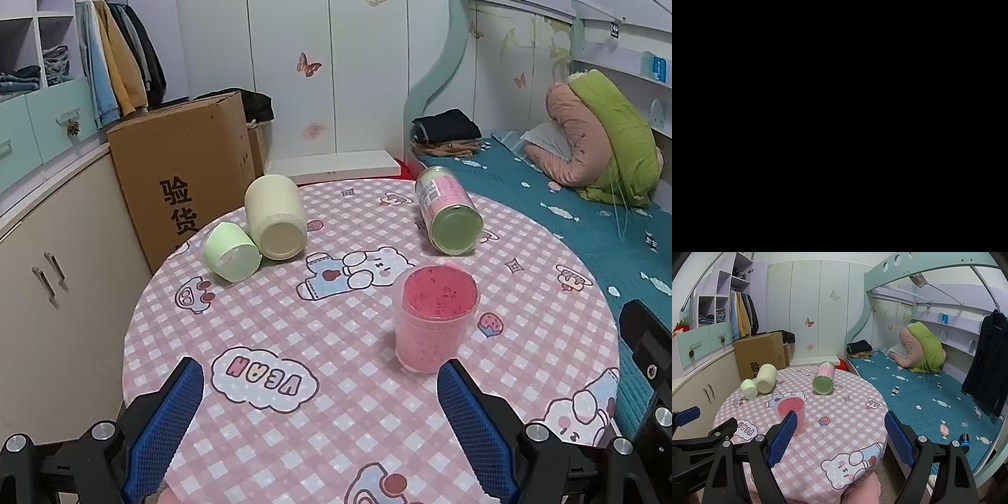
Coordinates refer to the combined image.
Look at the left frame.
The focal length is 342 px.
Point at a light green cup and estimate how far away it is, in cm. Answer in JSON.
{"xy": [231, 260], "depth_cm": 36.8}
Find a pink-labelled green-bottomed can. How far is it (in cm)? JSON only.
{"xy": [447, 217], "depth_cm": 36.8}
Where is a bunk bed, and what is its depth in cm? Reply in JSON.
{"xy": [597, 225], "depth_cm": 95.8}
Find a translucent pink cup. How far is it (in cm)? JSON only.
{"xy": [434, 324], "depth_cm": 22.7}
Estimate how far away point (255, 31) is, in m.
1.360
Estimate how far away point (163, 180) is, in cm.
106.3
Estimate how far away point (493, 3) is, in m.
1.246
